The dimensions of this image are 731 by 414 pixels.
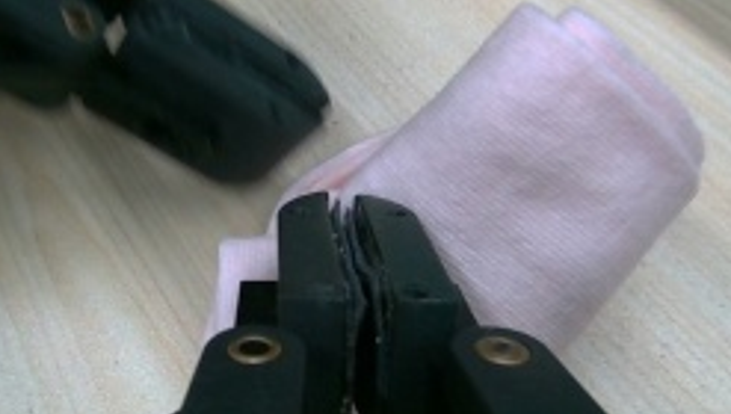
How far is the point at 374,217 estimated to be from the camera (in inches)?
3.41

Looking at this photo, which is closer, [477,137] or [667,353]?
[477,137]

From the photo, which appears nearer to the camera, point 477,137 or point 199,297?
point 477,137

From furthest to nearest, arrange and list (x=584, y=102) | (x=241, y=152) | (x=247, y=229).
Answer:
(x=247, y=229), (x=241, y=152), (x=584, y=102)

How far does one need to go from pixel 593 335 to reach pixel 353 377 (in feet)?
0.22

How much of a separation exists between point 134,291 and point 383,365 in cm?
8.2

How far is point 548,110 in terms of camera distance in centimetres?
9.5

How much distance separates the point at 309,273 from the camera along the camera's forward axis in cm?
7.6

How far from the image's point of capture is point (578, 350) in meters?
0.13

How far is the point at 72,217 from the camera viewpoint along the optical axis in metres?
0.14

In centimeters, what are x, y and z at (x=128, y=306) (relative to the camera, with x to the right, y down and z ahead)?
(-5.1, 2.1, 13.4)

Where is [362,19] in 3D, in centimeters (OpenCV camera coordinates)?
(-0.1, -4.8, 16.5)

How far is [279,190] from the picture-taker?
5.71 inches

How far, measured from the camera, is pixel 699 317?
132 mm

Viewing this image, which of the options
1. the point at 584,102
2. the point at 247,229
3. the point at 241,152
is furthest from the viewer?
the point at 247,229

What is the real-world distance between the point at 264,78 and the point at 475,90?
42 mm

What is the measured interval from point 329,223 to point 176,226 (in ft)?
0.21

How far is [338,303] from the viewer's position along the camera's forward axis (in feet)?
0.23

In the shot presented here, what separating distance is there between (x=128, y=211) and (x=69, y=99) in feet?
0.14

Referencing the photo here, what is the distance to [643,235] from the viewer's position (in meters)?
0.12

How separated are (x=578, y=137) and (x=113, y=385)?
3.92 inches

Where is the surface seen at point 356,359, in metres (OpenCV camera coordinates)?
(-0.001, 0.019, 0.080)
